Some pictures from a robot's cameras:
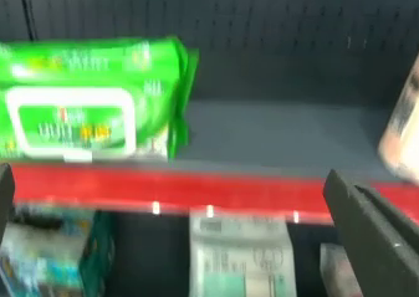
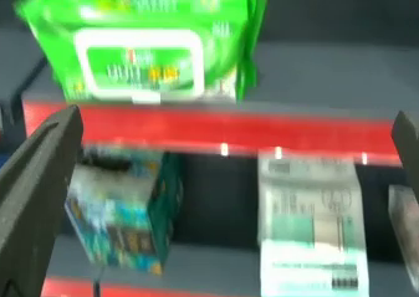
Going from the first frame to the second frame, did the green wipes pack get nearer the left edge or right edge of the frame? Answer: right edge
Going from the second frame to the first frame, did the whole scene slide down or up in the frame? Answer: down
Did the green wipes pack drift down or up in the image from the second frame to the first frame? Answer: down
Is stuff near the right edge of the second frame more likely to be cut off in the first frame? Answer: no
